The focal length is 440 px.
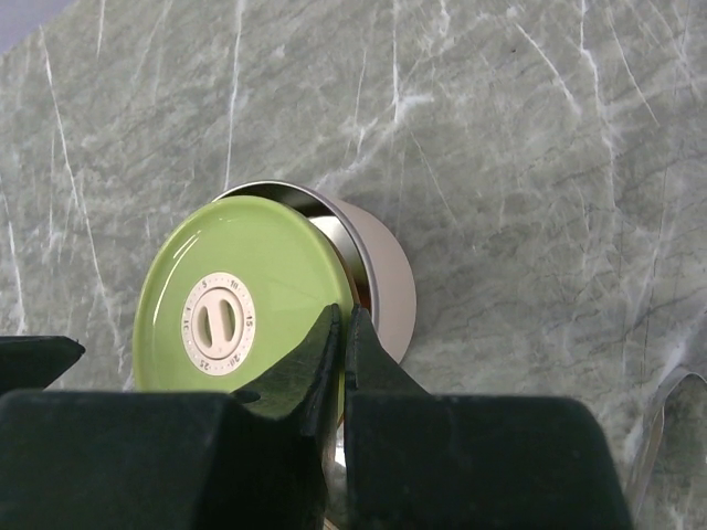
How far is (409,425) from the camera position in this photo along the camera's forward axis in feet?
0.106

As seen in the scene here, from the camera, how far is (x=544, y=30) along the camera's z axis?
0.209 meters

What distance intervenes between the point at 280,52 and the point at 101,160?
0.181 metres

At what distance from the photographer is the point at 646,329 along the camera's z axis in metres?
0.187

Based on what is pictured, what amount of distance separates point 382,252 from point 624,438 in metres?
0.135

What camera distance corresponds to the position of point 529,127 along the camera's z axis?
0.210 m

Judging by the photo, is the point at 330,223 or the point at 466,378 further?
the point at 466,378

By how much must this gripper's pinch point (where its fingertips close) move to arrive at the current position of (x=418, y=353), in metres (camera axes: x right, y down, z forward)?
(0.035, 0.030, 0.080)

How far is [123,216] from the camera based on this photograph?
33.2 cm

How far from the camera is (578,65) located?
0.202 meters

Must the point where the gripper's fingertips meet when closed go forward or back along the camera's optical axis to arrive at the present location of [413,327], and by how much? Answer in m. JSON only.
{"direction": "forward", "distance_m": 0.080}

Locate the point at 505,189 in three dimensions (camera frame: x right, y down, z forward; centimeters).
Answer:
(7.1, -3.6, 21.4)

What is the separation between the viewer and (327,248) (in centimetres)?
15.4

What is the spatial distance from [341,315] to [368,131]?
5.43 inches

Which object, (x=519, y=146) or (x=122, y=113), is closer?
(x=519, y=146)

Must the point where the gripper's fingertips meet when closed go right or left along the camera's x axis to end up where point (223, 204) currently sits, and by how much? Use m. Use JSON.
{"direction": "left", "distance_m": 0.052}

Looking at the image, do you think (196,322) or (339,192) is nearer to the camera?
(196,322)

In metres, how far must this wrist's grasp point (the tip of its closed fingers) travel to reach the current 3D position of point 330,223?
0.046

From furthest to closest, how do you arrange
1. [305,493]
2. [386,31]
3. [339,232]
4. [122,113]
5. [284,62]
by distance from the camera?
[122,113] → [284,62] → [386,31] → [339,232] → [305,493]

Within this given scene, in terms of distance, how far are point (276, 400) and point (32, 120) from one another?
450 millimetres

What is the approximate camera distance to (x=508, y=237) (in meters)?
0.212

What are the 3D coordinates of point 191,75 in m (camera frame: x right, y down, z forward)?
(-0.121, -0.133, 0.307)

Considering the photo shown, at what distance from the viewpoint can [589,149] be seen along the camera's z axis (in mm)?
199

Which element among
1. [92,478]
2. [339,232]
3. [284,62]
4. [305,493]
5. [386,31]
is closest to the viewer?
[92,478]

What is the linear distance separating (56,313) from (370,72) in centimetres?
32.5

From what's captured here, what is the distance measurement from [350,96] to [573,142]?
0.124 m

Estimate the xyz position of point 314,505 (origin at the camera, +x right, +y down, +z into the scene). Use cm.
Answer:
(-0.8, 4.1, 7.3)
